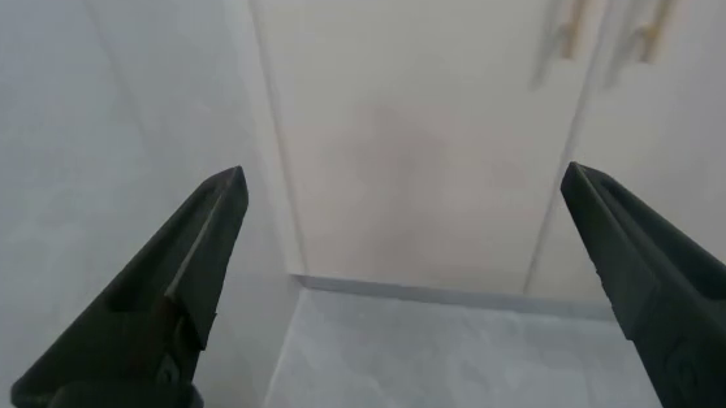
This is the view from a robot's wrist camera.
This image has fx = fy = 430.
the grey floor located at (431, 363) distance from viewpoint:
792 millimeters.
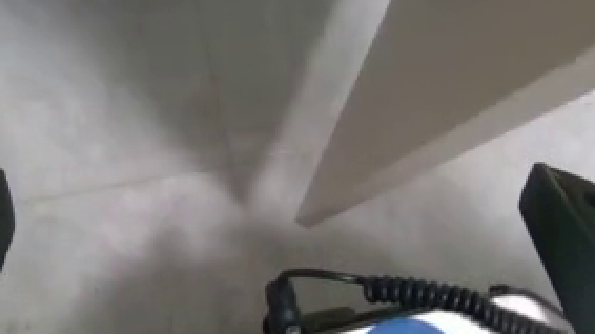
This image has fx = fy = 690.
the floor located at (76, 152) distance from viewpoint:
741 millimeters.
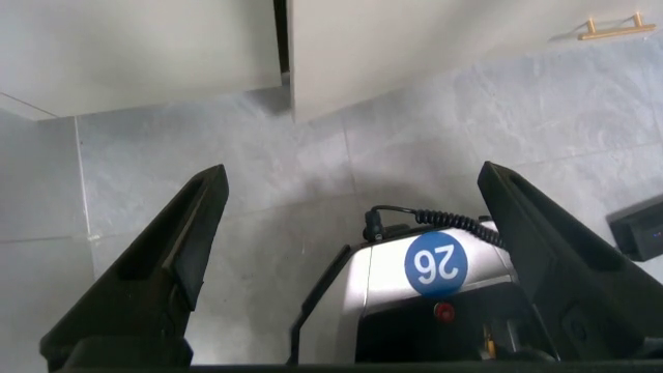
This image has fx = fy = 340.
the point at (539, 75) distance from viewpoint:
829 millimeters.
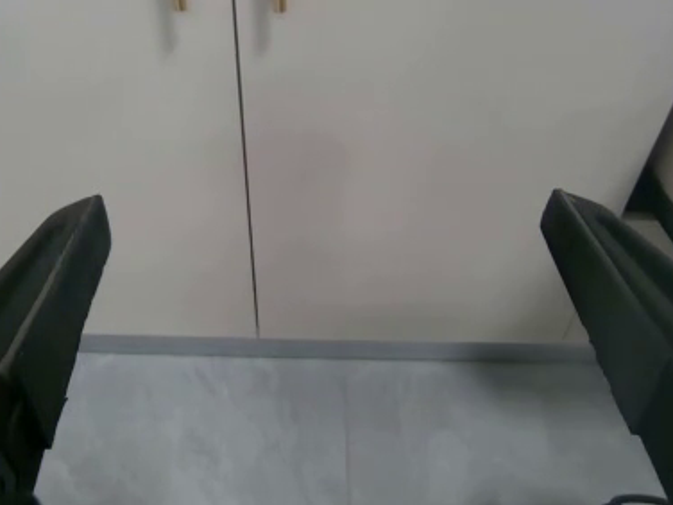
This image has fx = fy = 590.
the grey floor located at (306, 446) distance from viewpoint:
796 millimeters.
